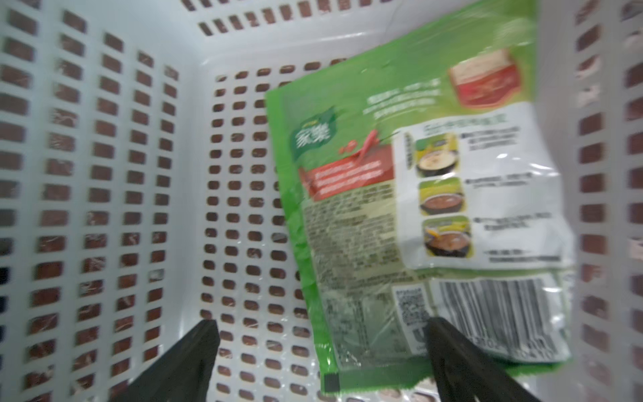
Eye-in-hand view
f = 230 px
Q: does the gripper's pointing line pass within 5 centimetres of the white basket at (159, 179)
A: No.
